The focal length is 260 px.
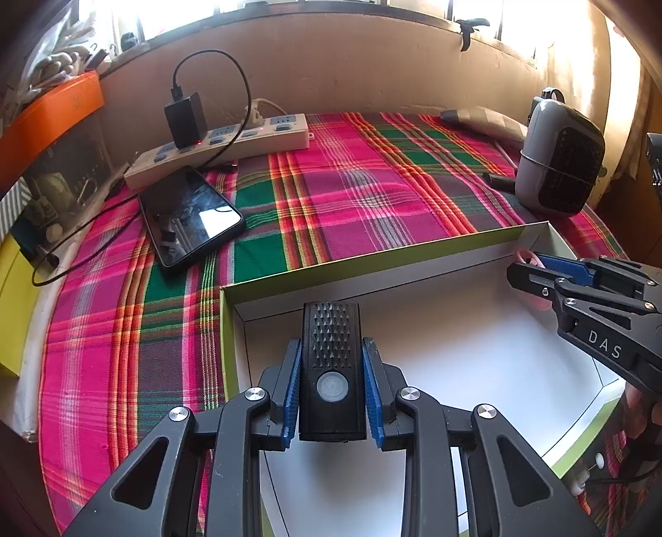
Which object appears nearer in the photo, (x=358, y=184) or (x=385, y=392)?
(x=385, y=392)

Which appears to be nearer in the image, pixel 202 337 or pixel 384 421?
pixel 384 421

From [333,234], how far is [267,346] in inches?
3.69

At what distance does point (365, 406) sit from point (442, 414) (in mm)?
38

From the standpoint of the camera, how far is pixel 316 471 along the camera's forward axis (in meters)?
0.095

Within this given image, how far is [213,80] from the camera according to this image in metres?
0.291

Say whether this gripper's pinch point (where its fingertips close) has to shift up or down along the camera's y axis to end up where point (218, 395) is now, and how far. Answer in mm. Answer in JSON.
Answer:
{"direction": "down", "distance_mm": 27}

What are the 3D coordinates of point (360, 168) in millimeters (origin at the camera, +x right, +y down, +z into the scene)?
(30, -115, 242)

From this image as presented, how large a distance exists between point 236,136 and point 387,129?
21.7cm

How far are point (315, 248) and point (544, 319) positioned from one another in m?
0.179

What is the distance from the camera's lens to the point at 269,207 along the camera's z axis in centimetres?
20.5

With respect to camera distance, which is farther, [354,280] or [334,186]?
[334,186]

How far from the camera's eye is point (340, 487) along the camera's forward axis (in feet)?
0.295

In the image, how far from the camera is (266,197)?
214 millimetres

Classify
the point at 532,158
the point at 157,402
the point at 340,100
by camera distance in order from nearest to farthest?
the point at 157,402 < the point at 532,158 < the point at 340,100

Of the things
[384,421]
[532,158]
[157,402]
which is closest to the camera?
[384,421]

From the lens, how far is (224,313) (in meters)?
0.110

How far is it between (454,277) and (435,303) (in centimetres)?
2.7

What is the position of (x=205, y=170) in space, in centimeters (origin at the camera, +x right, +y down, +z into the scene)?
(-14.9, -13.2, 25.8)

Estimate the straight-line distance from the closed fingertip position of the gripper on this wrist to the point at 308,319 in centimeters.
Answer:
2.4

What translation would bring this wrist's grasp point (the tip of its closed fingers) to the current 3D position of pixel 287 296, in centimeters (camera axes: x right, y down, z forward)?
(-2.3, -2.6, 0.3)

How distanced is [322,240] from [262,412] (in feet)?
0.428

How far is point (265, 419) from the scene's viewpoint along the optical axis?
7.0 centimetres

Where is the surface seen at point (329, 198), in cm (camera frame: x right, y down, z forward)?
(-0.2, -7.0, 21.0)

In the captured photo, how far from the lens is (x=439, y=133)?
0.330 meters

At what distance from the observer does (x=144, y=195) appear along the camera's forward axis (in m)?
0.220

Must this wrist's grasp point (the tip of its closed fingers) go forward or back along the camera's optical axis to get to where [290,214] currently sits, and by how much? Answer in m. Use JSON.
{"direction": "forward", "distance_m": 0.067}
